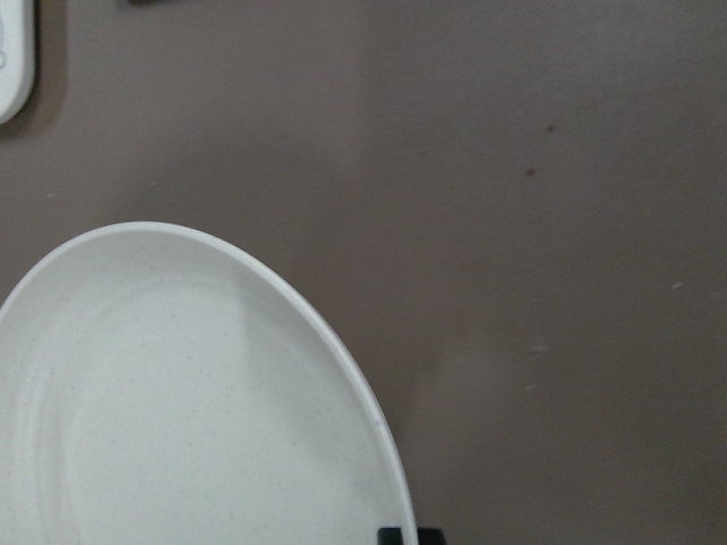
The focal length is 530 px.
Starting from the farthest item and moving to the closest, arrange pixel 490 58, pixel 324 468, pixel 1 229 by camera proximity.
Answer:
pixel 1 229, pixel 490 58, pixel 324 468

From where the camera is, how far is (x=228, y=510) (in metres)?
0.200

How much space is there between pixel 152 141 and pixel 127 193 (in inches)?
1.25

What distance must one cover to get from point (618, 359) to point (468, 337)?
0.196ft

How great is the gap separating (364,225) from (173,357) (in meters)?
0.100

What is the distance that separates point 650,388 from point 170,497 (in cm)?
19.5

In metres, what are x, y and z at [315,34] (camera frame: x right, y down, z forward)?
(-0.023, -0.110, 0.245)

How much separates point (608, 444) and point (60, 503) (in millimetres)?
237

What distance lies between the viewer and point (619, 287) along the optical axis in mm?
209

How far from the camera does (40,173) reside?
0.994ft

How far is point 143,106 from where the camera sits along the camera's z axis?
27.8 cm

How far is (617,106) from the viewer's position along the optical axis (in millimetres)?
206

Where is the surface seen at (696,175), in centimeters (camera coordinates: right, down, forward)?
(12.6, -3.6, 19.8)

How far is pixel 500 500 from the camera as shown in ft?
0.748

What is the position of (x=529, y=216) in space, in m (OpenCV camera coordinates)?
(0.069, -0.023, 0.218)

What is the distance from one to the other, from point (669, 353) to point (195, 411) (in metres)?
0.186

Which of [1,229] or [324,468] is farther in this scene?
[1,229]

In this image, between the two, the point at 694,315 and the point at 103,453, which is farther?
the point at 103,453

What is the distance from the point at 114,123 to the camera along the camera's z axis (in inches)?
11.20

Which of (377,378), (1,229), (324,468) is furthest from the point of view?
(1,229)

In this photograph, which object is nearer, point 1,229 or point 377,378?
point 377,378

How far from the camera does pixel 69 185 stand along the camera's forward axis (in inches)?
11.67

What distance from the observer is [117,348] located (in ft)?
0.724
